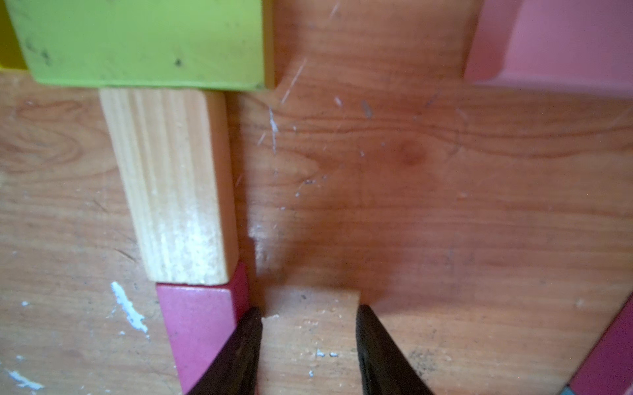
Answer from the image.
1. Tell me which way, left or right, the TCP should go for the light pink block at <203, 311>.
left
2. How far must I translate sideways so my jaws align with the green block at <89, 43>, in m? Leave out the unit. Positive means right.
-0.058
